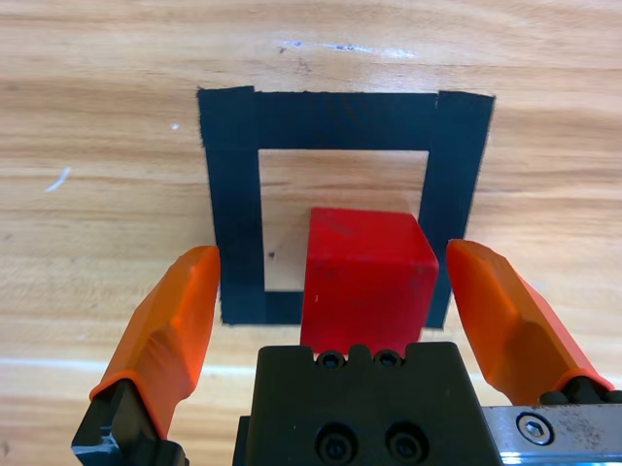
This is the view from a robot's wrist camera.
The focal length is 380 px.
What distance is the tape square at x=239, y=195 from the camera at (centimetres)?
14.9 cm
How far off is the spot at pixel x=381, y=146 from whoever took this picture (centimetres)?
13.9 cm
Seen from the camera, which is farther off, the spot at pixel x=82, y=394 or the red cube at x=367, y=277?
the spot at pixel x=82, y=394
